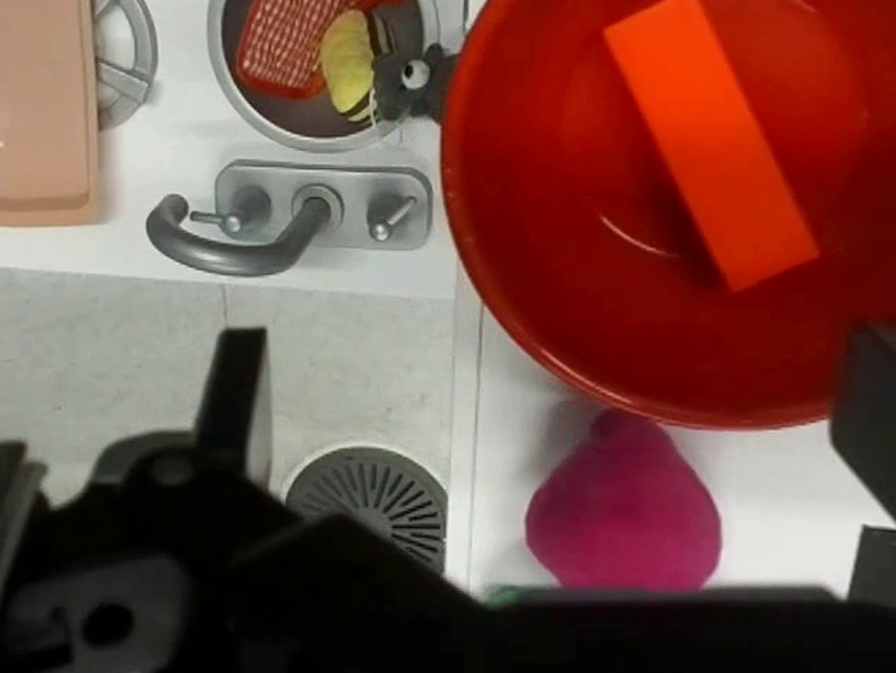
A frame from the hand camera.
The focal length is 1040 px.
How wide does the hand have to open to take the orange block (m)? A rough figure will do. approximately 0.03 m
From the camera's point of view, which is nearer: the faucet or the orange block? the orange block
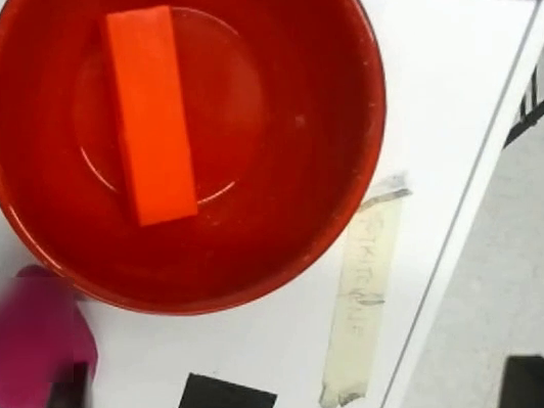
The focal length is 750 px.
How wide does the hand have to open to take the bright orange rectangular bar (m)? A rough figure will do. approximately 0.03 m
